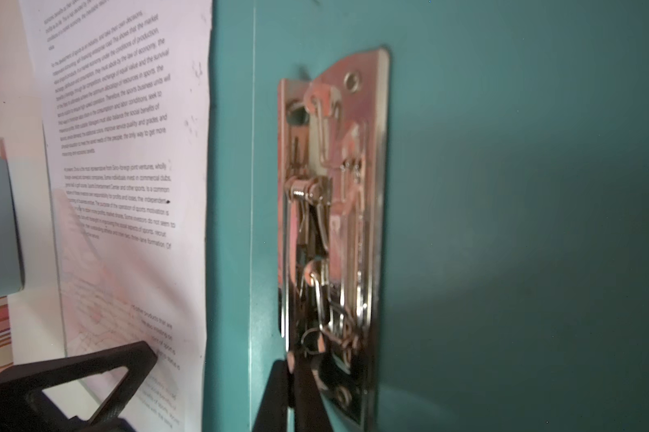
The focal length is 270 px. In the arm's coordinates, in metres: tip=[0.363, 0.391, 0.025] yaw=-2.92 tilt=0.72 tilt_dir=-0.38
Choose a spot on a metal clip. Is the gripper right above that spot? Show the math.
Metal clip: pixel (331, 110)
Where the gripper would land: (300, 359)
Gap right in the picture ≈ 0.014 m
Gap up in the picture ≈ 0.082 m
Picture right, in the arm's axes = (cos(yaw), sin(yaw)) = (cos(-2.92), sin(-2.92)) = (-0.976, -0.220)
Picture up, in the arm's axes = (-sin(yaw), cos(yaw)) = (0.220, -0.976)
Move = gap right * picture right + gap up * picture up = 0.014 * (-0.976, -0.220) + 0.082 * (0.220, -0.976) = (0.004, -0.083) m
Target = tip + move = (0.363, 0.391) + (0.004, -0.083) = (0.367, 0.308) m
Length of the move = sqrt(0.004^2 + (-0.083)^2) = 0.083 m
Lined up (within 0.02 m)? 0.083 >= 0.02, so no
